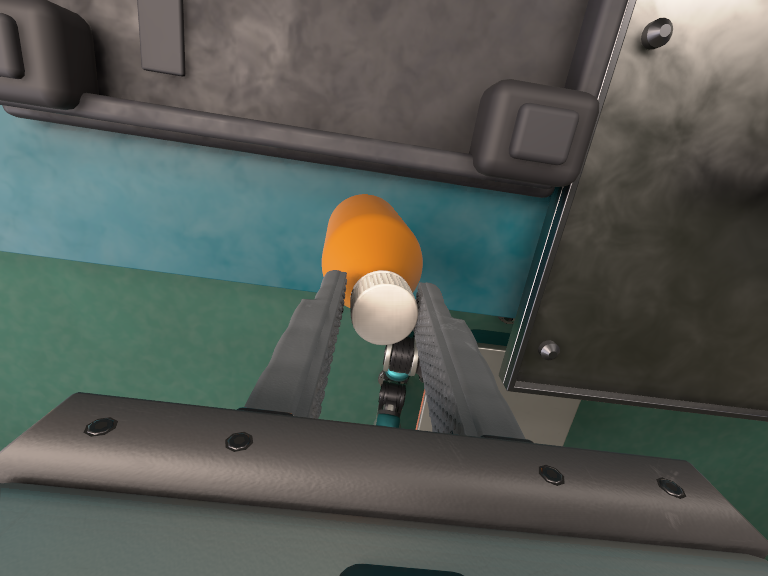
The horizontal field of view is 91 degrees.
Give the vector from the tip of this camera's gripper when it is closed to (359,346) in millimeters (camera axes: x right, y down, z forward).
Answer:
(-89, 212, 1184)

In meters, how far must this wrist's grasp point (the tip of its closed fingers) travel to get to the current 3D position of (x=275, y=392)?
0.115

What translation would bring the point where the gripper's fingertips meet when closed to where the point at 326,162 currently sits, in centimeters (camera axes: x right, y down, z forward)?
(-6.7, -15.7, 24.6)

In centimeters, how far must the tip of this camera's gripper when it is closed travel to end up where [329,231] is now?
9.3

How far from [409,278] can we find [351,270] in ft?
0.118

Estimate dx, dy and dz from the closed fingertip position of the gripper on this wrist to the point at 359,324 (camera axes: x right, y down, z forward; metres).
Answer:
(-0.010, 0.013, -0.022)

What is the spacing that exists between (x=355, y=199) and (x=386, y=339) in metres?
0.174

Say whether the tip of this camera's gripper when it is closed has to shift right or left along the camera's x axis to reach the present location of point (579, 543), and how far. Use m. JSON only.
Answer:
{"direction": "right", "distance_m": 0.032}

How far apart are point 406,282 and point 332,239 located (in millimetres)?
72

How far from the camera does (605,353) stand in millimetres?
559

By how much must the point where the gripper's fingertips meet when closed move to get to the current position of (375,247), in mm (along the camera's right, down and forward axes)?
(-3, -29, 17)

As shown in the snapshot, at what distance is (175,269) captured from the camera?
0.529 m

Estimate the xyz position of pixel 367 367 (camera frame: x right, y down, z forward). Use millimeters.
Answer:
(-63, 302, 1424)

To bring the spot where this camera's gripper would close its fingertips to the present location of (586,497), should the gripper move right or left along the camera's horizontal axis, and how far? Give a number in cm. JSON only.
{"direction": "right", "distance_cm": 3.8}

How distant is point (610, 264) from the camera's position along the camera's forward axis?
51.1cm

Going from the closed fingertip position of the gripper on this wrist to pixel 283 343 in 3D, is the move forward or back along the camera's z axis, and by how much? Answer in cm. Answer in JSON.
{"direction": "back", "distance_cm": 8.6}

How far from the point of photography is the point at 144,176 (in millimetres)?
485

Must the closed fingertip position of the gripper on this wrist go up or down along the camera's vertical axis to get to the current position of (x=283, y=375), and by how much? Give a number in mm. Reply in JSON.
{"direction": "down", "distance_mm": 20}

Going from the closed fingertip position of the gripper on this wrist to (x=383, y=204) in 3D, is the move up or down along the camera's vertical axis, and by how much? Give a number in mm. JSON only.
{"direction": "up", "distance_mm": 74}

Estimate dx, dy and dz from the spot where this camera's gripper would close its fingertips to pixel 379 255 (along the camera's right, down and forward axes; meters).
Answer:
(-0.001, -0.024, 0.012)
